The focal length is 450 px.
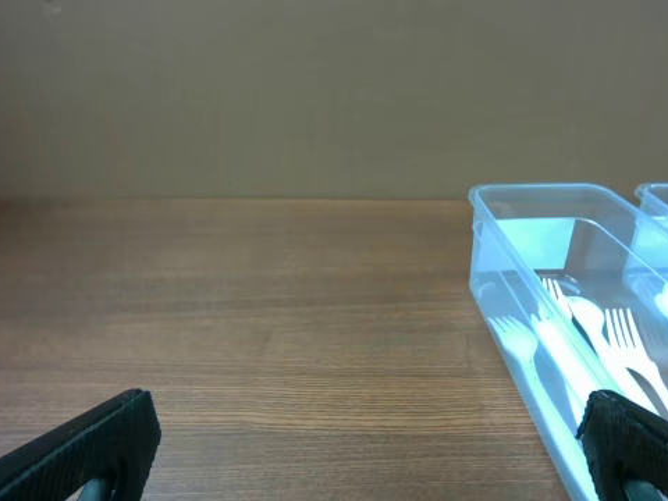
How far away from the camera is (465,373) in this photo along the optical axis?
13.23 inches

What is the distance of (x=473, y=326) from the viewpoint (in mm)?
383

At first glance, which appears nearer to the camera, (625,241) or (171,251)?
(625,241)

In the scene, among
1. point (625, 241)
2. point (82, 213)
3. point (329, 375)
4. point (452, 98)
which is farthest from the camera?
point (82, 213)

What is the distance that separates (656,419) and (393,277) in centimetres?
38.3

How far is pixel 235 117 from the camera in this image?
1.925ft

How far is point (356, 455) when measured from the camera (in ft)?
0.921

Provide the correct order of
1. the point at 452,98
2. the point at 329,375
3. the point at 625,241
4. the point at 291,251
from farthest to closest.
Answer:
1. the point at 452,98
2. the point at 291,251
3. the point at 625,241
4. the point at 329,375

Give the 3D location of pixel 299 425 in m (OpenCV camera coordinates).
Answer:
(-0.022, 0.116, 0.303)

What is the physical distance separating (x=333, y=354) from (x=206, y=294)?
0.149 metres

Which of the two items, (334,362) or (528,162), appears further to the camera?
(528,162)

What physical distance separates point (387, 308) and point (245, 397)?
0.149 m

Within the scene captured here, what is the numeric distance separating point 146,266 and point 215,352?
168 mm

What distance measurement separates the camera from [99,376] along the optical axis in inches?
13.83

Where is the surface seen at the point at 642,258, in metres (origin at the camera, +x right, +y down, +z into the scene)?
(0.265, 0.006, 0.363)

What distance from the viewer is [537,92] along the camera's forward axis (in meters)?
0.538

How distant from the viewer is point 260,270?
0.474 meters

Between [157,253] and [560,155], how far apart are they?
51.3 cm

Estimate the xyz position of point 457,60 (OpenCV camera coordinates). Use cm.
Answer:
(14.8, -22.7, 52.8)

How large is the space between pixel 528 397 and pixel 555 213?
0.609 ft

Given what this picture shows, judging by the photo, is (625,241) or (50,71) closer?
(625,241)

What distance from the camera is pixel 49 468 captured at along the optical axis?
0.069m

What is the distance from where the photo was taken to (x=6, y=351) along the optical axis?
38.0 cm
